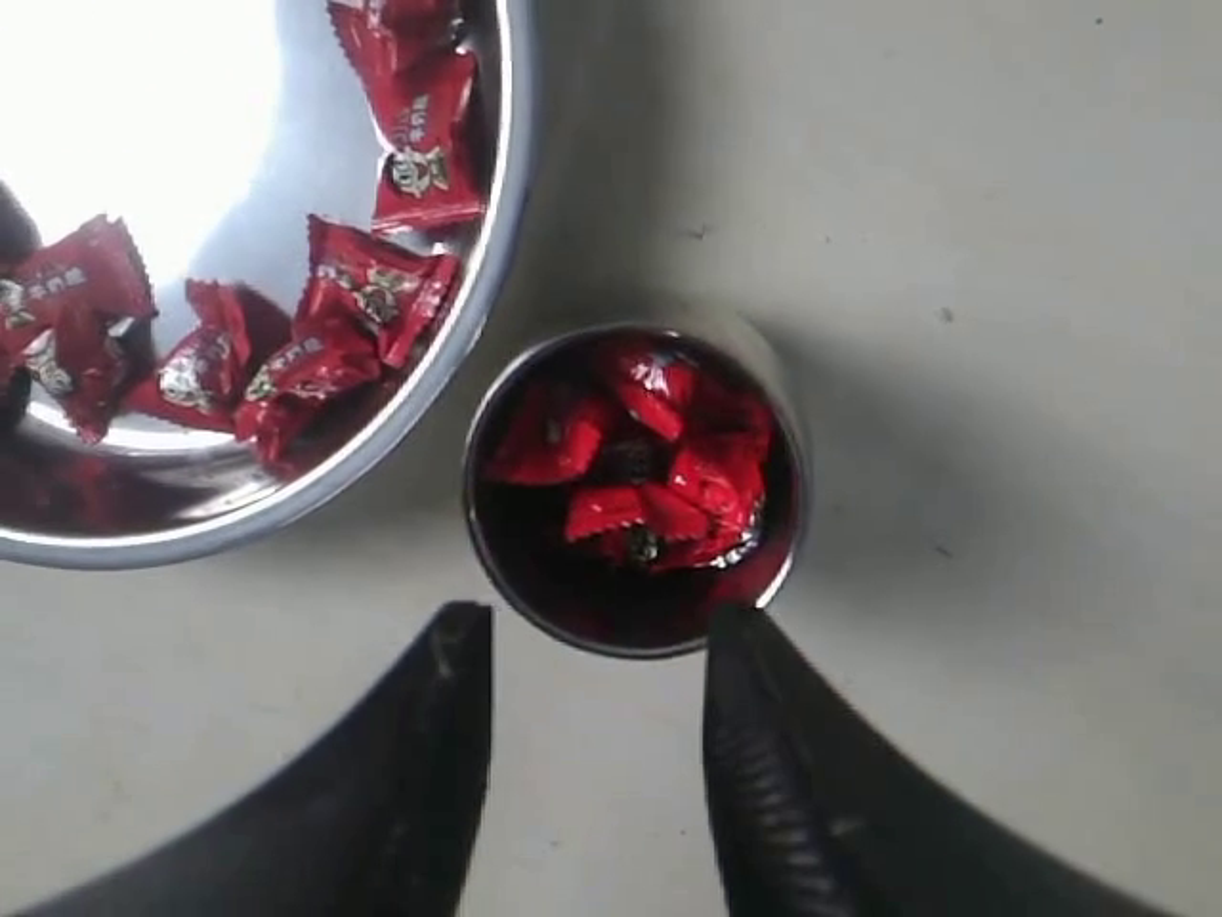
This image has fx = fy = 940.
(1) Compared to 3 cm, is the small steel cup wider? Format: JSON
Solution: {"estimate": true}
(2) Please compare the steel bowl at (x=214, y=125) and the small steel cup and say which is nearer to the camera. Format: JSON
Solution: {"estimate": "small steel cup"}
